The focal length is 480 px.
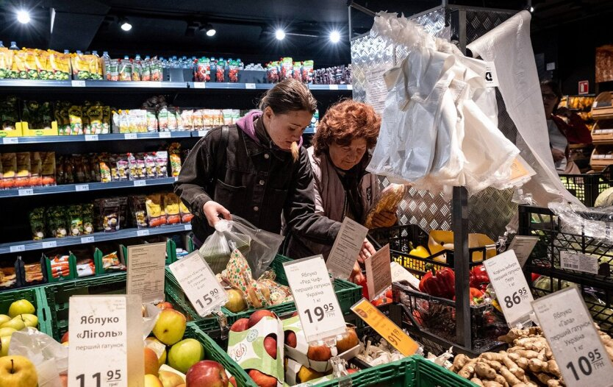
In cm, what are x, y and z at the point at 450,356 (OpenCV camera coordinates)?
(36, 41, 121)

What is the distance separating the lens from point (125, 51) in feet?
17.6

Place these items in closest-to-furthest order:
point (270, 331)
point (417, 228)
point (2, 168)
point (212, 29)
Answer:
point (270, 331)
point (417, 228)
point (2, 168)
point (212, 29)

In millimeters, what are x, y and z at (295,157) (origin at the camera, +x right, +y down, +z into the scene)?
(-52, -174, 2354)

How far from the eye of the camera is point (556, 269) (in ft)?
4.79

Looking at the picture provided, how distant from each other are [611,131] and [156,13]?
5136 mm

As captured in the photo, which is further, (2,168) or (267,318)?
(2,168)

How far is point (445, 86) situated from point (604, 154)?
515cm

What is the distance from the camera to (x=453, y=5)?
88.0 inches

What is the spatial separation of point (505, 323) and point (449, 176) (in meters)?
0.50

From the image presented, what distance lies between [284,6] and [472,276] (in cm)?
462

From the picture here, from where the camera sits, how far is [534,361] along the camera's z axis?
1113 mm

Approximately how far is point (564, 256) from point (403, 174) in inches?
21.2

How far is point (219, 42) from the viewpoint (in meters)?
5.76

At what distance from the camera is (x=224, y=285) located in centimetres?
171

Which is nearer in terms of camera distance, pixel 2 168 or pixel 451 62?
pixel 451 62

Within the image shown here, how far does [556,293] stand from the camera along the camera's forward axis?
92cm

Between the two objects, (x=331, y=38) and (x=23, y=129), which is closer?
(x=23, y=129)

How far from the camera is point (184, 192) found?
2.20 m

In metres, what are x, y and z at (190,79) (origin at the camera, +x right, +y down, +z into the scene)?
(-1.05, -1.03, 4.36)

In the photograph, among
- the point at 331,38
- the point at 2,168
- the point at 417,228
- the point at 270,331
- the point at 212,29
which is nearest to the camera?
the point at 270,331

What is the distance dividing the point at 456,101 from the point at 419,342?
712 millimetres

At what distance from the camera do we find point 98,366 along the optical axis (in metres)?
0.90
